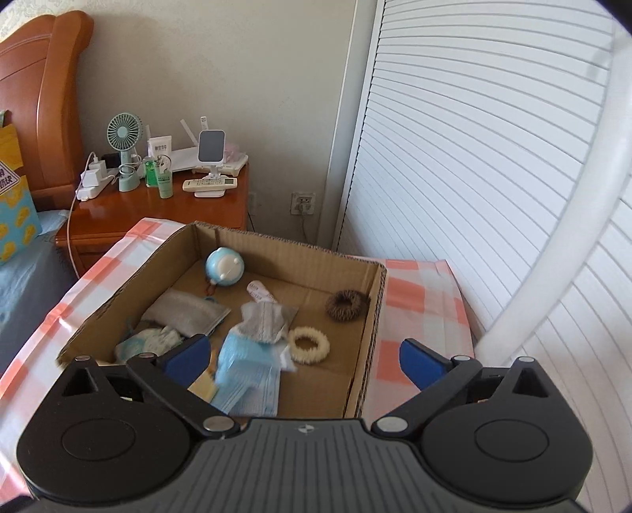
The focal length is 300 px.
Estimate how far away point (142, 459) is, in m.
0.04
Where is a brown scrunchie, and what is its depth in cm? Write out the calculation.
Pixel: (345, 303)
Endpoints: (330, 297), (360, 312)
Span in pixels = √((360 - 330)² + (312 - 297)²) = 34 px
Real span ≈ 3.9 cm
Depth = focal length · real span / span in pixels = 300 · 3.9 / 34 = 34.4 cm
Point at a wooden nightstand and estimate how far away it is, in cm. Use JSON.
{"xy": [99, 221], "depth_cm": 54.9}
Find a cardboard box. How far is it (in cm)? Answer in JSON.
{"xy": [301, 275], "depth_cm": 36.3}
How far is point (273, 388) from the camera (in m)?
0.25
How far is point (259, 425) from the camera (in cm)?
6.1
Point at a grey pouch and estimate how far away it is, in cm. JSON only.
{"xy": [185, 312], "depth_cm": 28.8}
